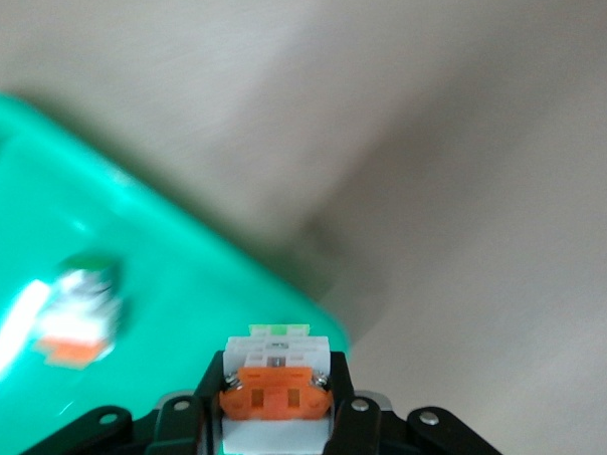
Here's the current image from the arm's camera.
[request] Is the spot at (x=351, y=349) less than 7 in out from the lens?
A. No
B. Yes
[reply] A.
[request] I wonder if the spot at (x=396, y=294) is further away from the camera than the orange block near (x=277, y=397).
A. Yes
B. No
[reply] A.
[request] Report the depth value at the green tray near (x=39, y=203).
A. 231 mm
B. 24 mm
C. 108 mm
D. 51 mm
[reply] A.
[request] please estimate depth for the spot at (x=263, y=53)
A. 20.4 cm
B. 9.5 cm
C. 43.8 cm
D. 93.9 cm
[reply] A.
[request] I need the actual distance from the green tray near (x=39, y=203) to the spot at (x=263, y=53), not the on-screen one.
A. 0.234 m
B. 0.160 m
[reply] B.
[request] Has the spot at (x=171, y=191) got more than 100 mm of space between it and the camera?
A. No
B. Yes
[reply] B.
